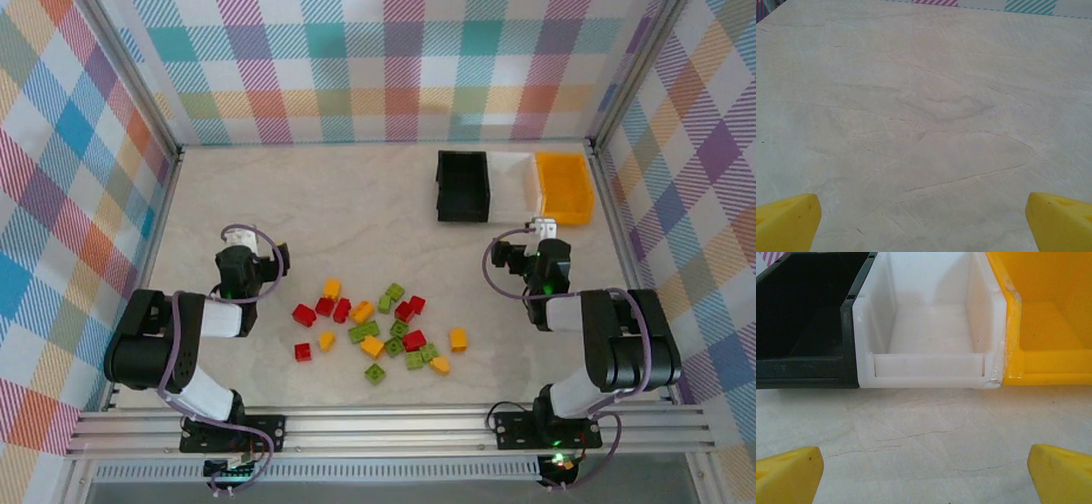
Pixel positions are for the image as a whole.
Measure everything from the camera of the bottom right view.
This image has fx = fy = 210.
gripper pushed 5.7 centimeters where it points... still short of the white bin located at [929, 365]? yes
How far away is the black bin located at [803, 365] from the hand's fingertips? 143 millimeters
